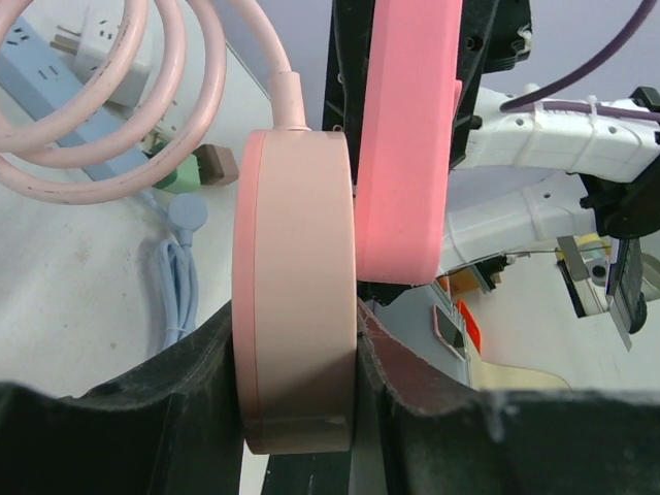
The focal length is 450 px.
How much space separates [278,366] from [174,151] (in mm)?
78

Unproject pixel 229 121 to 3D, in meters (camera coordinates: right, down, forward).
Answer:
(-0.133, -0.167, 0.586)

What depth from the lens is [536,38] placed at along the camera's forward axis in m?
0.657

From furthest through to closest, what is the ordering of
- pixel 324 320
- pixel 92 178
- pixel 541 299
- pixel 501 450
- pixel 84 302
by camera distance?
pixel 541 299
pixel 92 178
pixel 84 302
pixel 324 320
pixel 501 450

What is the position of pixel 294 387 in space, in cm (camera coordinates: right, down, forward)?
(-0.8, 3.3, 10.4)

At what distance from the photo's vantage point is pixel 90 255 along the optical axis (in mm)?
351

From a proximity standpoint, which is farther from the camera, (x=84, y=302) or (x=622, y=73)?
(x=622, y=73)

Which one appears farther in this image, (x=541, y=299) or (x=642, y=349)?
(x=541, y=299)

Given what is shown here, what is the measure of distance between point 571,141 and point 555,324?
259.5 cm

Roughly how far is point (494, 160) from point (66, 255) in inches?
14.51

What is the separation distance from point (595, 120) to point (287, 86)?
36.6 centimetres

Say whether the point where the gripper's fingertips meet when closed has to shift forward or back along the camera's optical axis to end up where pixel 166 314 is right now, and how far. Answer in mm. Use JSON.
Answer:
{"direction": "forward", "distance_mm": 224}

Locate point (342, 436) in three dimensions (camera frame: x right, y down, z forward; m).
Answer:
(0.003, 0.048, 0.112)

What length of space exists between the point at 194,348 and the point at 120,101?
15.57 inches

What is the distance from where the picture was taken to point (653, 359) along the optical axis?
2296mm

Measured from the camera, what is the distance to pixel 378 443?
0.076 m

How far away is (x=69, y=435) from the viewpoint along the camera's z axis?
41 mm

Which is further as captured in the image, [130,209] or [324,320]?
[130,209]

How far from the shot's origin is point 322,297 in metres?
0.103

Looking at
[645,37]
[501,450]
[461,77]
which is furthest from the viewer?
[645,37]

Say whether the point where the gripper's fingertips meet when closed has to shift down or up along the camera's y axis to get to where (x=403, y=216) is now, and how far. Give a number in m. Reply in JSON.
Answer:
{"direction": "up", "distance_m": 0.029}

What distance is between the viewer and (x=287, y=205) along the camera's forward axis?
0.350ft

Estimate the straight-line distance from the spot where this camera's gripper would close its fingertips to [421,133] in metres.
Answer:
0.073

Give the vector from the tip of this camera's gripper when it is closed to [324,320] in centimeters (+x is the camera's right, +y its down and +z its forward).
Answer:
(0.9, -0.2, -4.6)

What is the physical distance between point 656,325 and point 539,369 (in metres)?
0.630

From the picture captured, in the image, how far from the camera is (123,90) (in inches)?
15.82

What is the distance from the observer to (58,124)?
13.0cm
